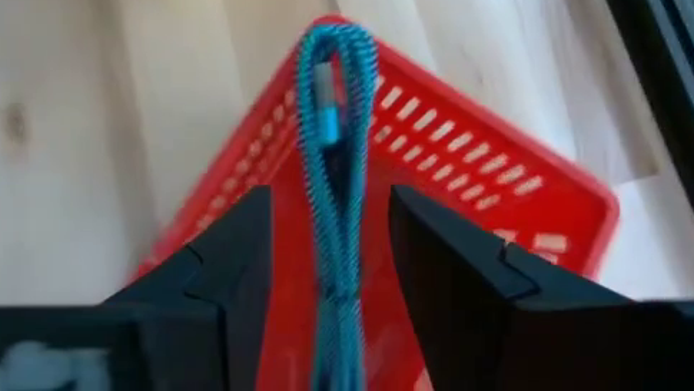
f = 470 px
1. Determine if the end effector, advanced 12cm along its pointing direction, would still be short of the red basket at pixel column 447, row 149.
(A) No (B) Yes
A
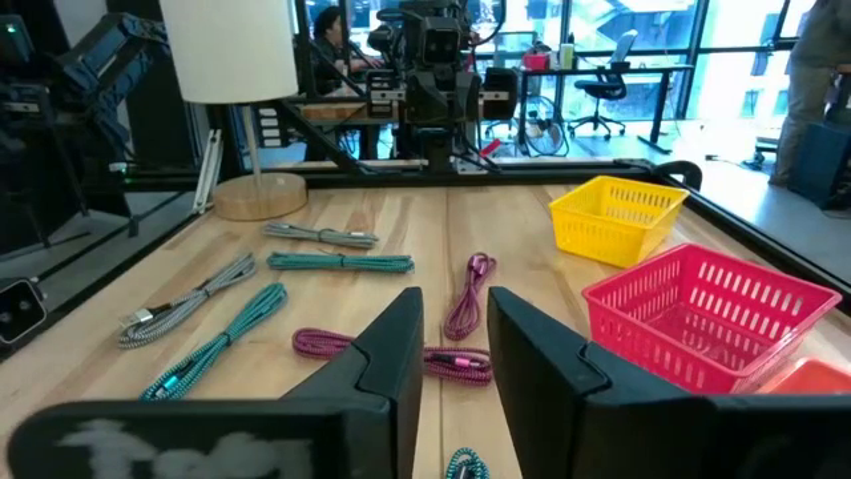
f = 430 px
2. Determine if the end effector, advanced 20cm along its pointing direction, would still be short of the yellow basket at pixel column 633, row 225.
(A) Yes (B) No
A
